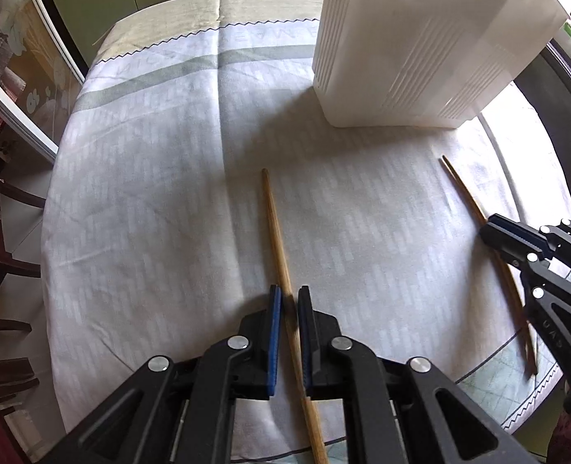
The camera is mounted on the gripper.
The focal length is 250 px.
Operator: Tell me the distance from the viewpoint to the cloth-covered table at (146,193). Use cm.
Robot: 14 centimetres.
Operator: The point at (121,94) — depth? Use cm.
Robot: 16 centimetres.
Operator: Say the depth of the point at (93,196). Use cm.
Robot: 13 centimetres.
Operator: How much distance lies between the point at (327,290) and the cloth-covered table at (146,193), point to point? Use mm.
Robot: 121 millimetres.
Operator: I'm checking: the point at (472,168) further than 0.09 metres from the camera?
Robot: Yes.
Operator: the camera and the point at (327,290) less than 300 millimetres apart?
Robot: Yes.
